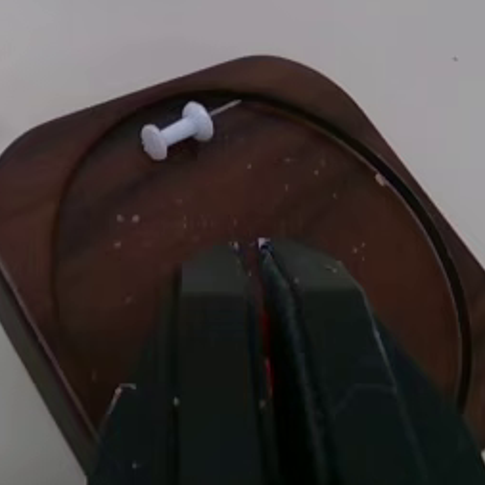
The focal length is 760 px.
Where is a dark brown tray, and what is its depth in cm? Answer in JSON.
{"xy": [393, 230], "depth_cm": 16.1}
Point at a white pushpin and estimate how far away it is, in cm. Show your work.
Location: (177, 137)
Opposite edges: (143, 148), (210, 115)
Apparent size = √((210 − 143)² + (148 − 115)²) = 75 px
Actual size ≈ 1.5 cm
Distance = focal length × actual size / apparent size = 760 × 1.5 / 75 = 15.2 cm
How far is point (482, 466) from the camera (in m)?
0.062
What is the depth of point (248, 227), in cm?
14.8
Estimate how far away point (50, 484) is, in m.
0.121
